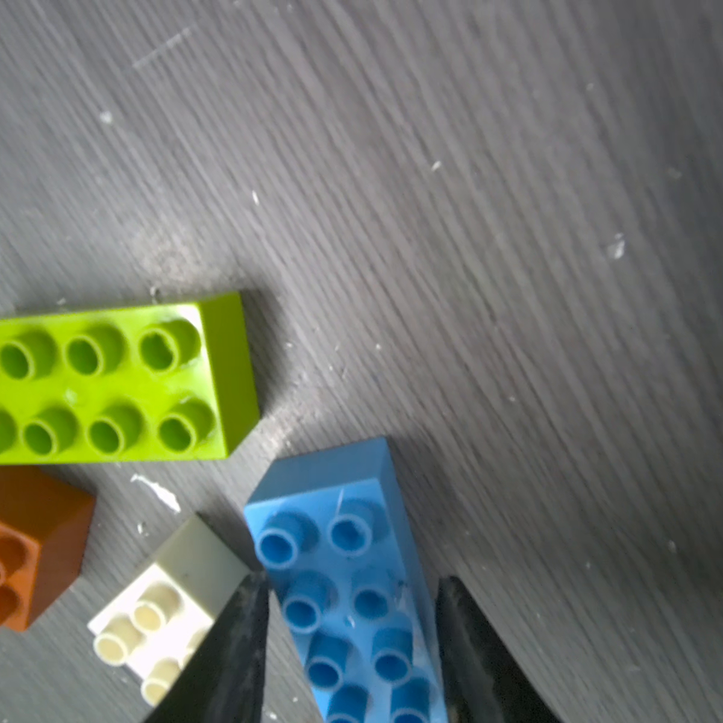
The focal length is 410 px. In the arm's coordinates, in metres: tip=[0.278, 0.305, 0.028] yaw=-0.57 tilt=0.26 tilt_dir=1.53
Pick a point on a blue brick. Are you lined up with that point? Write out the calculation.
Blue brick: at (327, 523)
Going straight down, the gripper lands at: (393, 597)
Offset right in the picture ≈ -0.013 m
Offset up in the picture ≈ 0.022 m
Picture right, in the arm's axes = (cos(yaw), sin(yaw)) = (cos(-0.57), sin(-0.57)) = (0.842, -0.540)
Picture up, in the arm's axes = (-sin(yaw), cos(yaw)) = (0.540, 0.842)
Move = offset right × picture right + offset up × picture up = -0.013 × (0.842, -0.540) + 0.022 × (0.540, 0.842) = (0.001, 0.026) m
Target = tip + move = (0.278, 0.305) + (0.001, 0.026) = (0.279, 0.331) m
Distance to move = √(0.001² + 0.026²) = 0.026 m
Lined up (within 0.02 m)? 0.026 ≥ 0.02, so no
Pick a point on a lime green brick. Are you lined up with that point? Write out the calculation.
Lime green brick: at (118, 382)
Going straight down, the gripper lands at: (393, 597)
Offset right in the picture ≈ -0.056 m
Offset up in the picture ≈ 0.048 m
Picture right, in the arm's axes = (cos(yaw), sin(yaw)) = (cos(-0.57), sin(-0.57)) = (0.842, -0.540)
Picture up, in the arm's axes = (-sin(yaw), cos(yaw)) = (0.540, 0.842)
Move = offset right × picture right + offset up × picture up = -0.056 × (0.842, -0.540) + 0.048 × (0.540, 0.842) = (-0.021, 0.071) m
Target = tip + move = (0.278, 0.305) + (-0.021, 0.071) = (0.257, 0.376) m
Distance to move = √((-0.021)² + 0.071²) = 0.074 m
Lined up (within 0.02 m)? 0.074 ≥ 0.02, so no
